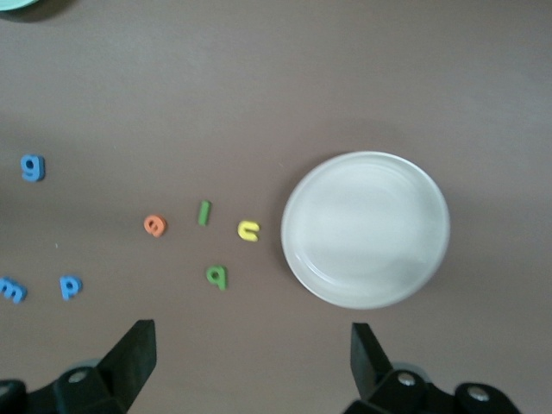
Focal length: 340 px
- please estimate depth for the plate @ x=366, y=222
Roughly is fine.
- 42 cm
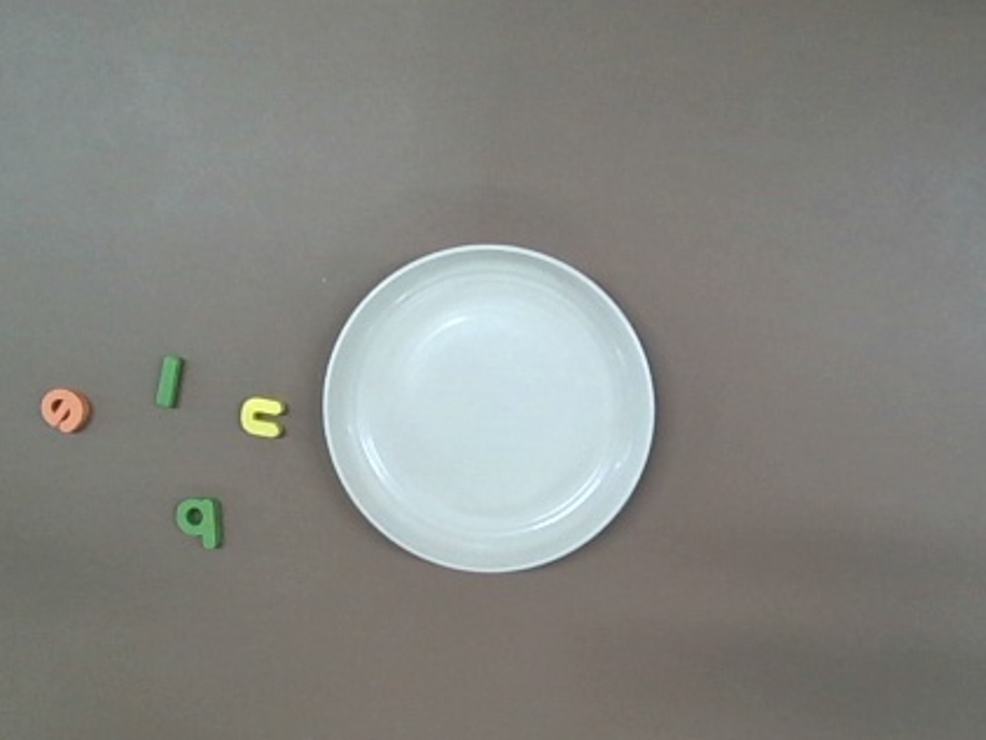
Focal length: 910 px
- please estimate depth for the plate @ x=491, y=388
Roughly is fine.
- 56 cm
